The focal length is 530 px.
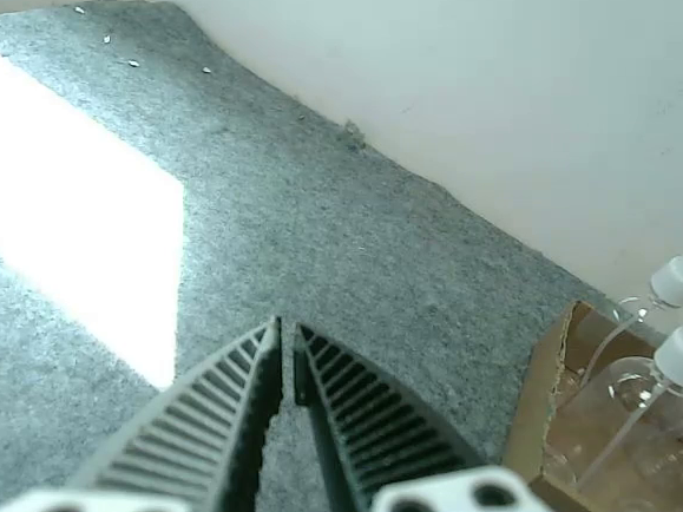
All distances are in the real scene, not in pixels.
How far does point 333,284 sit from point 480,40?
0.253m

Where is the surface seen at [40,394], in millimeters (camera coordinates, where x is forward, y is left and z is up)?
(242, 136, -62)

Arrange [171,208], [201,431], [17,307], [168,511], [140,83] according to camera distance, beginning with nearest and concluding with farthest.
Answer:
[168,511] → [201,431] → [17,307] → [171,208] → [140,83]

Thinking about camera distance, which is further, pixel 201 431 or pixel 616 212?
pixel 616 212

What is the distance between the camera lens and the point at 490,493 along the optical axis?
0.251 feet

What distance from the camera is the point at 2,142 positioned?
350mm

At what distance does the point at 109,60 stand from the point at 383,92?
245 millimetres

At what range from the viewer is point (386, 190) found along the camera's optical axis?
0.439 m

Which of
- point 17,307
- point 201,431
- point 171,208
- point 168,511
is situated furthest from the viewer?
point 171,208

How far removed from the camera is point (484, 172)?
499mm

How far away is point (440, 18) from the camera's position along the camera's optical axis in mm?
454

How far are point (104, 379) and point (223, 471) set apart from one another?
7.83 inches

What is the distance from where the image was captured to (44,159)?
34.9 centimetres

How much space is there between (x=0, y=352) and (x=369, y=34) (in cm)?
39.4

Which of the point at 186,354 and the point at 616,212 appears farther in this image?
the point at 616,212

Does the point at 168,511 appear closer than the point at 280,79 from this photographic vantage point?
Yes

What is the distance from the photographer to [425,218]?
1.407ft

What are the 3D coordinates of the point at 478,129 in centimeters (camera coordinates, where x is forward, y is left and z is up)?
(48.1, -12.4, 11.5)

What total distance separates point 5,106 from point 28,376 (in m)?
0.228

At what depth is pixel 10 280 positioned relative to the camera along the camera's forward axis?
0.278 meters

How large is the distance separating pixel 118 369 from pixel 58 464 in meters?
0.050

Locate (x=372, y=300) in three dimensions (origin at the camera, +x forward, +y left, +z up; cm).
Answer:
(35.0, -2.0, -2.9)

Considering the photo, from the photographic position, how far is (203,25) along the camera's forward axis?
22.19 inches
